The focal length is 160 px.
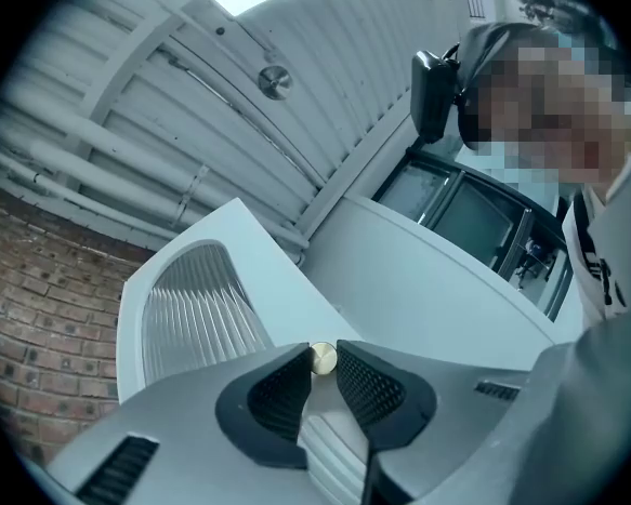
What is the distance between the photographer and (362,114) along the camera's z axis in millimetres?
1352

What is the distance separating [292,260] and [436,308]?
115.1 cm

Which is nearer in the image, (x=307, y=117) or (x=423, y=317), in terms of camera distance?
(x=423, y=317)

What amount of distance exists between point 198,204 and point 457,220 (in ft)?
6.60

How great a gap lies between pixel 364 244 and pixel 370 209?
343 millimetres

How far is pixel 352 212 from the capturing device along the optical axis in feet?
4.90

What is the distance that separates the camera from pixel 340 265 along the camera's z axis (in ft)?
4.60

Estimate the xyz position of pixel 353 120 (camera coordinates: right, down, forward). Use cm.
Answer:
(36.2, -132.5, 135.3)

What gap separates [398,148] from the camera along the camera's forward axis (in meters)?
1.54

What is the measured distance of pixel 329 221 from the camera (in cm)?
160.6

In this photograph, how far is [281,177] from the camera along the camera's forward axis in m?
1.35

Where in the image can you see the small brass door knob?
(321, 357)

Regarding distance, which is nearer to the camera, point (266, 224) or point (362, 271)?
point (266, 224)

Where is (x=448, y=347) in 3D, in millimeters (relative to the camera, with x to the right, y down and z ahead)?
(866, 625, 782)

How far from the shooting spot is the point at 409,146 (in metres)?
1.61

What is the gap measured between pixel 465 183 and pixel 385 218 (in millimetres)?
1026

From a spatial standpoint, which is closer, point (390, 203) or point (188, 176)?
point (188, 176)

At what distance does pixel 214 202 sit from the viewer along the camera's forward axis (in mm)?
775
